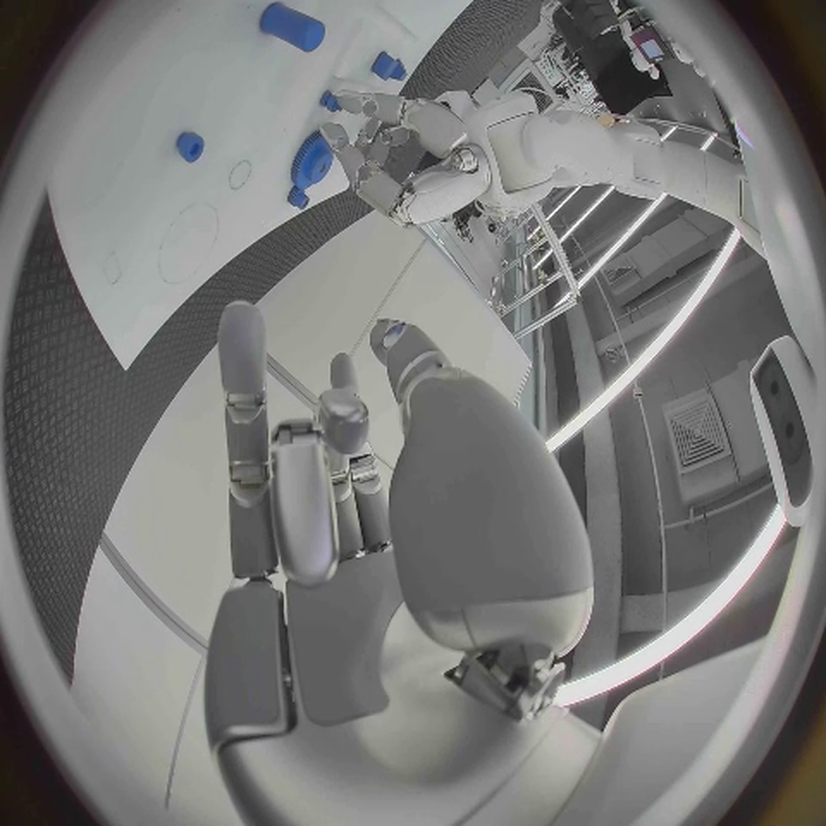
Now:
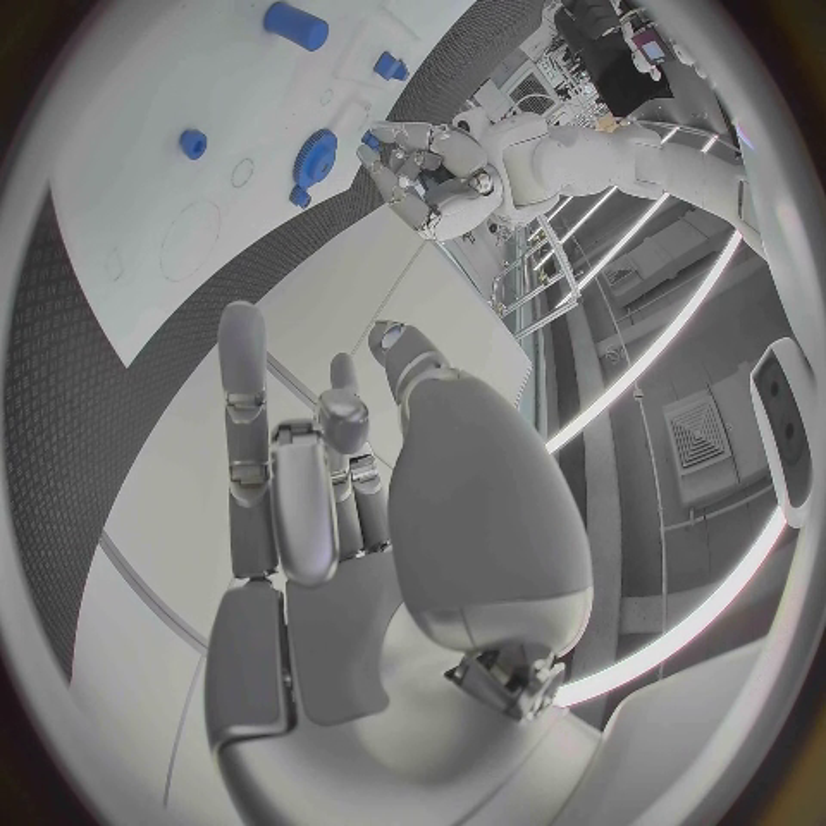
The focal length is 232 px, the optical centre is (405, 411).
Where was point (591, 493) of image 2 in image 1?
[591, 491]
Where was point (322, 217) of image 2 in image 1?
[320, 218]
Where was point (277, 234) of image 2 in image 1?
[276, 235]
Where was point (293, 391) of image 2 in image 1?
[292, 391]
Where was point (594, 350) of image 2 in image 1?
[594, 348]
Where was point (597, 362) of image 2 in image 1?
[597, 360]
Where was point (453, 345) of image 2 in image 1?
[452, 344]
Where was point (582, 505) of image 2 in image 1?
[582, 503]
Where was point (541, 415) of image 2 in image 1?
[540, 414]
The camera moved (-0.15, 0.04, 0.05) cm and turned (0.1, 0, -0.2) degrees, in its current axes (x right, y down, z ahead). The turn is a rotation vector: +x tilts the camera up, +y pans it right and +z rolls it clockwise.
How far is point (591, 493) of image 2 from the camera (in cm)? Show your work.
Same point in image 1: (591, 491)
Lens distortion: too large to triangulate
Estimated depth ≈ 156.7 cm
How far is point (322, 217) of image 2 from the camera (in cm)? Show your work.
Same point in image 1: (320, 218)
Lens distortion: too large to triangulate
Estimated depth ≈ 34.0 cm
